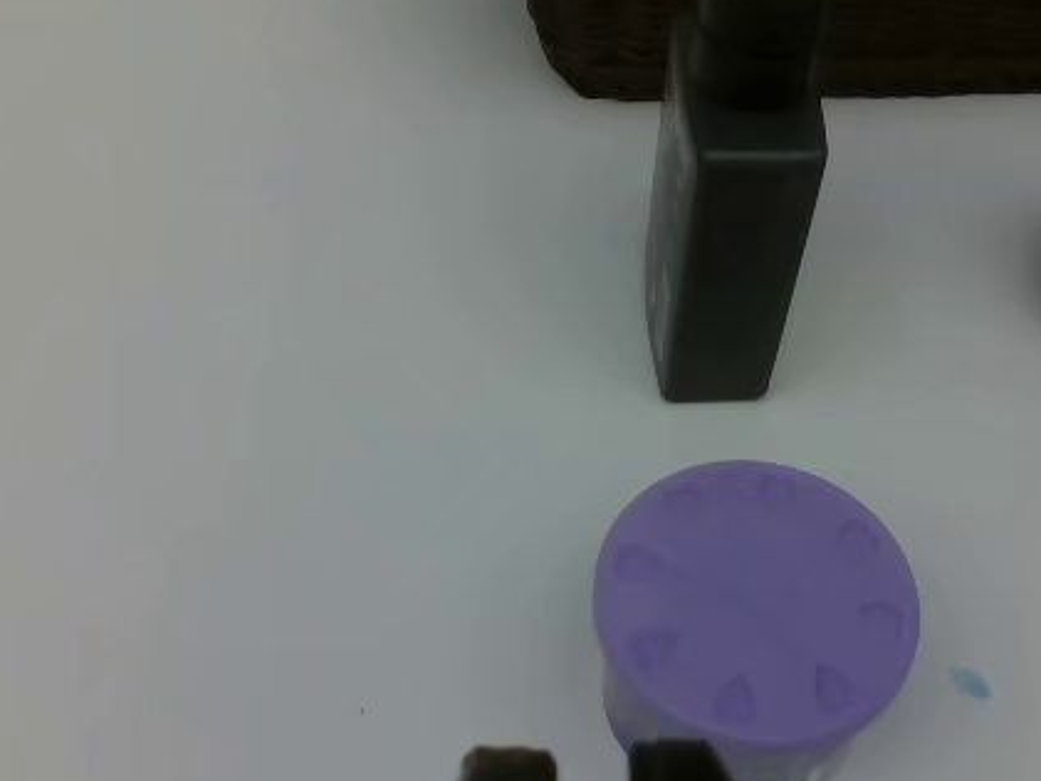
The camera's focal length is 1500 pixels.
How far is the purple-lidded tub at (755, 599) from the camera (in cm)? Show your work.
Real size ≈ 7.4 cm
Opposite edges: (600, 560), (899, 690)
Size in the image = √((899 - 600)² + (690 - 560)²) = 326 px
Depth = focal length · real size / size in the image = 1500 · 7.4 / 326 = 34.0 cm
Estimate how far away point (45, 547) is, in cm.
41.3
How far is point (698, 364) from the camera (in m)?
0.434
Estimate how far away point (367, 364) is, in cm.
45.5
